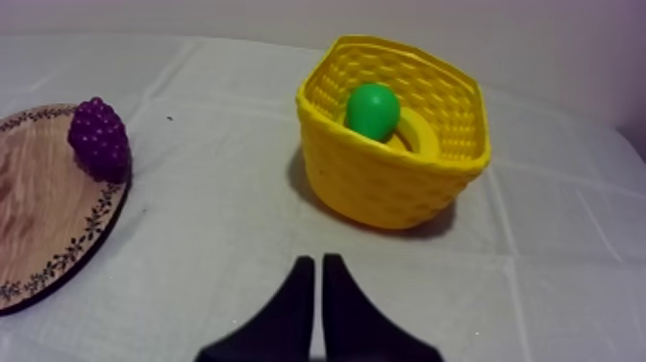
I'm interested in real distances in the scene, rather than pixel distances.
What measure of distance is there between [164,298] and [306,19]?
0.484 meters

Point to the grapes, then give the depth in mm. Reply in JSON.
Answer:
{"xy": [99, 140], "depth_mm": 301}

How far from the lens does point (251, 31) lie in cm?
58.7

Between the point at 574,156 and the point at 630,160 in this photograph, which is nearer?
the point at 574,156

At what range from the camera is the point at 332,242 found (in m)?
0.333

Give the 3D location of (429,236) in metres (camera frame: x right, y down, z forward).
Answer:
(0.094, 0.053, 0.356)

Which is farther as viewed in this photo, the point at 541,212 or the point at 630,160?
the point at 630,160

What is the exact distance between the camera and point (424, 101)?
1.484 feet

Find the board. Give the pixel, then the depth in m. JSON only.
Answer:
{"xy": [39, 202], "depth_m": 0.292}

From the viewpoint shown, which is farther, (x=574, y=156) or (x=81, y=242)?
(x=574, y=156)

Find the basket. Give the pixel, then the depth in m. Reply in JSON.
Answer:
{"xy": [385, 183], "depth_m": 0.298}

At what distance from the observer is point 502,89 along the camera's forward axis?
633 millimetres

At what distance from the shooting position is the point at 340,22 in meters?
0.577

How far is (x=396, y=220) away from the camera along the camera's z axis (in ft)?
1.100

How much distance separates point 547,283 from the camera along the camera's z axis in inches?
13.11

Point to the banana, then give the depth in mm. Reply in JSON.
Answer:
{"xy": [424, 135], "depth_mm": 427}

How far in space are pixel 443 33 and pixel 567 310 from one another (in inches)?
18.51

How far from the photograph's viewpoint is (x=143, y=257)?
0.283m

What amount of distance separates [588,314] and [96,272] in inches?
18.69

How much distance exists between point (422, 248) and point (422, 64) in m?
0.225

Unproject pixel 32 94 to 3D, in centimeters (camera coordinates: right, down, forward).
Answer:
(-44.7, -13.0, 41.1)
